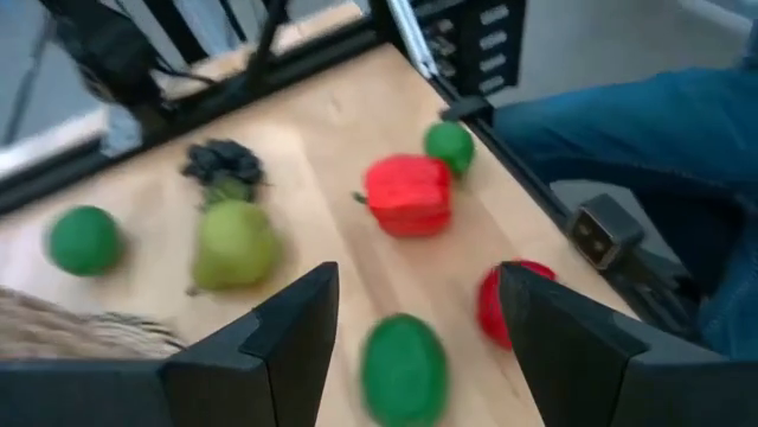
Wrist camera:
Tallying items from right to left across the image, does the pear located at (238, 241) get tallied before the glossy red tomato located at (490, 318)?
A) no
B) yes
A) no
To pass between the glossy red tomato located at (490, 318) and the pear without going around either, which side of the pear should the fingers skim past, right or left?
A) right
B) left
A) right
